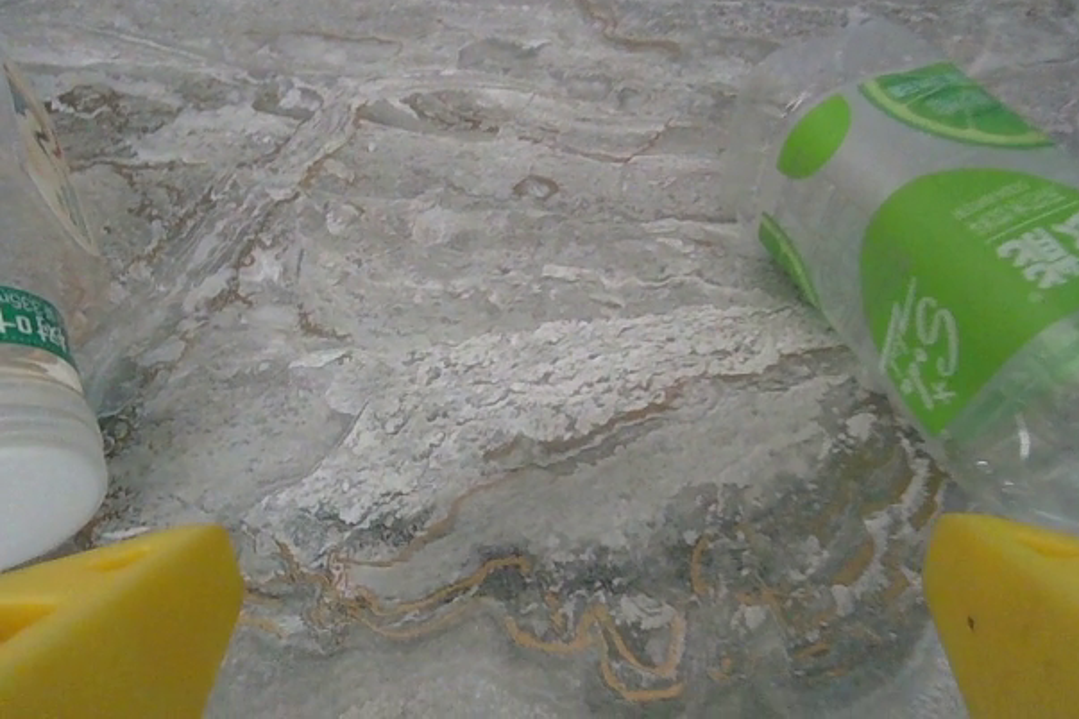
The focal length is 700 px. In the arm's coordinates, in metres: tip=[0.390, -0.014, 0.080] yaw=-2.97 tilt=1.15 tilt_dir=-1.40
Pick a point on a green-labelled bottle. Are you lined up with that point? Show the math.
Green-labelled bottle: at (958, 281)
Where the gripper would land if lowered vertically: (584, 668)
Offset right in the image: about 0.077 m
Offset up in the image: about 0.057 m
Image right, in the arm's axes = (cos(yaw), sin(yaw)) = (cos(-2.97), sin(-2.97)) = (-0.985, -0.171)
Image up, in the arm's axes = (-sin(yaw), cos(yaw)) = (0.171, -0.985)
Move = offset right * image right + offset up * image up = 0.077 * (-0.985, -0.171) + 0.057 * (0.171, -0.985) = (-0.066, -0.069) m
New position = tip + move = (0.390, -0.014) + (-0.066, -0.069) = (0.324, -0.083) m
Length of the move = sqrt((-0.066)^2 + (-0.069)^2) = 0.095 m
Lined up (within 0.02 m)? 0.095 >= 0.02, so no
